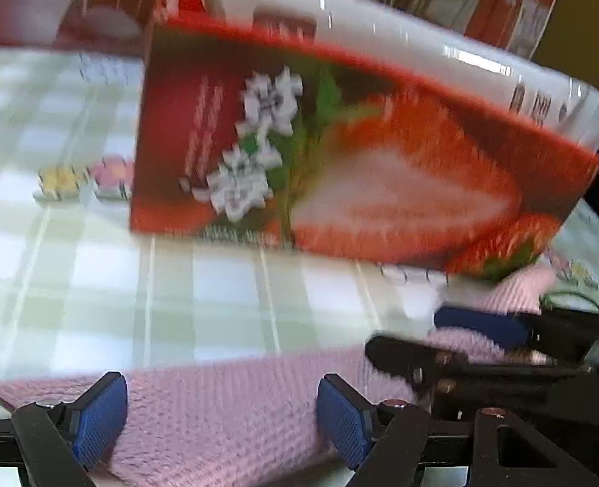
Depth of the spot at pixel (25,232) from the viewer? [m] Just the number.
0.216
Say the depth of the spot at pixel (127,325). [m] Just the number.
0.198
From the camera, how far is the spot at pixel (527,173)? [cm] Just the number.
25.7
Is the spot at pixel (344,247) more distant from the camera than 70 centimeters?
no
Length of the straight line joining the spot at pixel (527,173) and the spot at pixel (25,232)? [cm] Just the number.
29.6
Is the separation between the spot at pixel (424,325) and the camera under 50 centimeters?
yes
